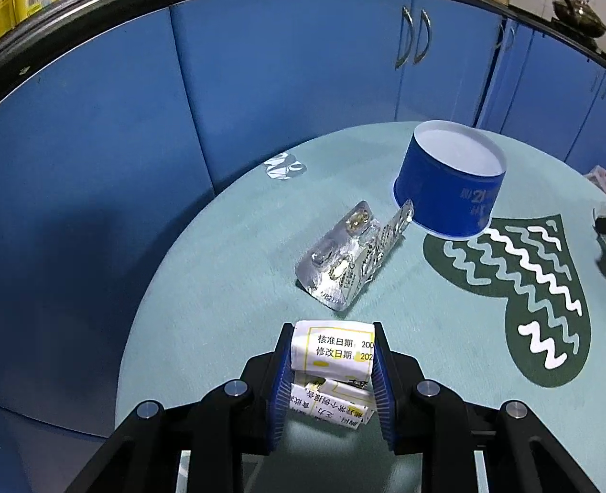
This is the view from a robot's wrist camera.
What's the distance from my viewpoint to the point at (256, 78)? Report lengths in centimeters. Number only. 24.8
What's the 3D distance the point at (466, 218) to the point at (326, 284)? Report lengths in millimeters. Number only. 104
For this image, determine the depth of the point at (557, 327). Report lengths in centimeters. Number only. 13.4
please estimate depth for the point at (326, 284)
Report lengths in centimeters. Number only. 15.8
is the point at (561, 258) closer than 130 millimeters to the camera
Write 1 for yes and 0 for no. 0
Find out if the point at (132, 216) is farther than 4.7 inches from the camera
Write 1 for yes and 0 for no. 1
